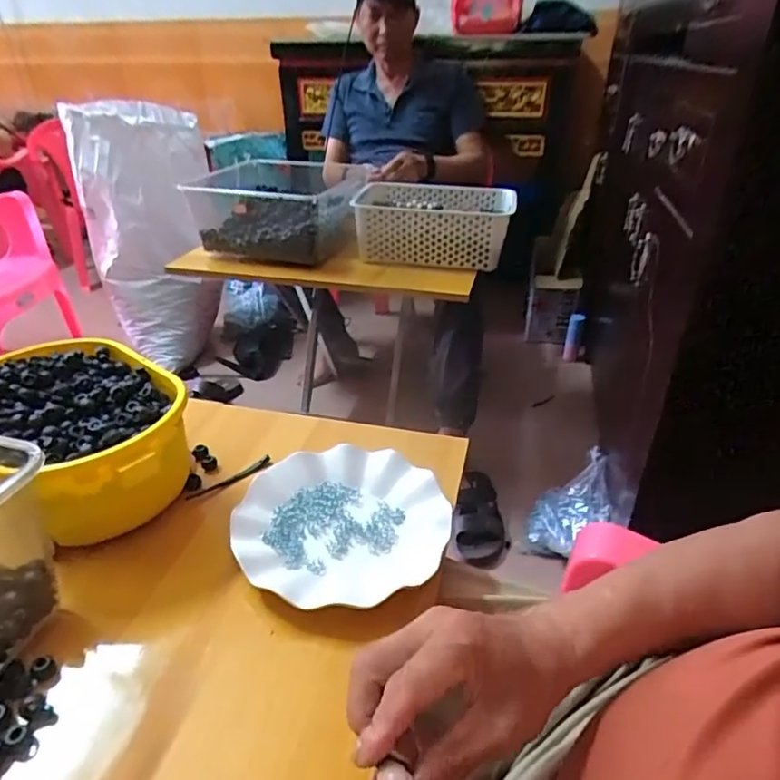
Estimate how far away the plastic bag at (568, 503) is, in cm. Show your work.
Endpoints: (525, 538), (608, 462)
Real size ≈ 21.8 cm
Apparent size = √((608 - 525)² + (538 - 462)²) = 113 px
Focal length ≈ 560 px
Depth = focal length · real size / apparent size = 560 · 21.8 / 113 = 108.0 cm
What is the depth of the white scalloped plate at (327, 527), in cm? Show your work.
Endpoints: (229, 527), (451, 527)
Real size ≈ 19.4 cm
Apparent size = 451 - 229 = 222 px
Depth = focal length · real size / apparent size = 560 · 19.4 / 222 = 48.9 cm
